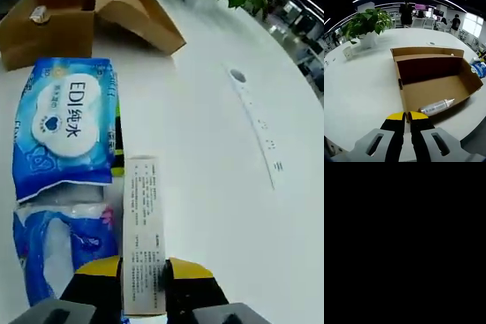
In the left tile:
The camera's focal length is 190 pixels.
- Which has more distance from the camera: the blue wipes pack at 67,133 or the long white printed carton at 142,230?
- The blue wipes pack
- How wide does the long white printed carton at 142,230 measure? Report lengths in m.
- 0.027 m
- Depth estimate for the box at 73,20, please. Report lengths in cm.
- 18.0 cm
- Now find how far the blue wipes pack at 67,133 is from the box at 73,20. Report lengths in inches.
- 6.8 in
